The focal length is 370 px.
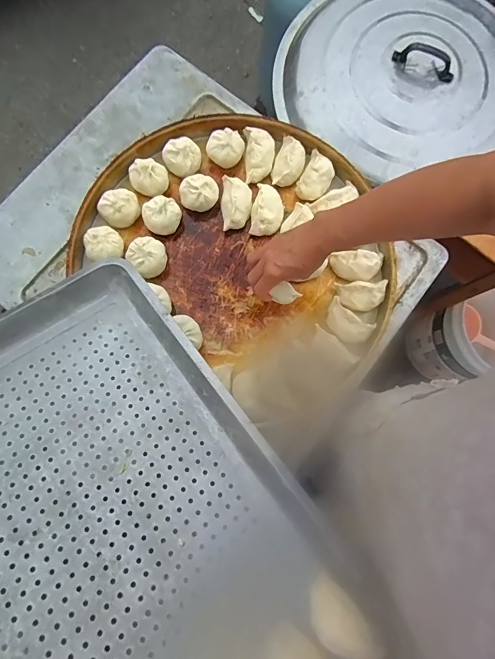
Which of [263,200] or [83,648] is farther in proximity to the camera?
[263,200]

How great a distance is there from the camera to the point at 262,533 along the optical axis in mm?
434

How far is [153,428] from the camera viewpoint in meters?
0.486

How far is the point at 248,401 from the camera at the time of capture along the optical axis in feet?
2.050

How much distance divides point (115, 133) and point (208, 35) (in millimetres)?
1163

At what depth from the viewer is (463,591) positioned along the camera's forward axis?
232 mm

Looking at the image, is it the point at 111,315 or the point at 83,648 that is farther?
the point at 111,315

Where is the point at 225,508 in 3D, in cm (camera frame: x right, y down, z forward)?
(-2.6, 21.5, 44.8)

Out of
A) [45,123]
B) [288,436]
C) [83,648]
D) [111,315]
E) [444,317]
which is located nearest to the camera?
[83,648]

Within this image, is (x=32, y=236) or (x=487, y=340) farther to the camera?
(x=487, y=340)

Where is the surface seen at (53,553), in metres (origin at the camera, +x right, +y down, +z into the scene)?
(-0.218, 0.252, 0.420)

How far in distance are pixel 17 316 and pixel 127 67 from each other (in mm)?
1520

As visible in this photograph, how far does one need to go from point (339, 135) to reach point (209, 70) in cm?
115.5

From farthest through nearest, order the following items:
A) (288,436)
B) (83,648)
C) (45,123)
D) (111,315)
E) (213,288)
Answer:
(45,123), (213,288), (288,436), (111,315), (83,648)

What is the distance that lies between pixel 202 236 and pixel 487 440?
550 millimetres

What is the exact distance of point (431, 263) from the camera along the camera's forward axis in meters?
0.723

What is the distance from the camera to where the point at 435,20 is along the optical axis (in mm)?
756

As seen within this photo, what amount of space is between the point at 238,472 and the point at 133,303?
282 mm

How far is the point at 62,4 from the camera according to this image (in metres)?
1.579

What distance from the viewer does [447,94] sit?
0.723 m

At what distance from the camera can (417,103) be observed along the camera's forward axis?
725 mm

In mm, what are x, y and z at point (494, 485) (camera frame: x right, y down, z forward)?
(162, 102, 245)

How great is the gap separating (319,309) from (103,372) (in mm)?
377
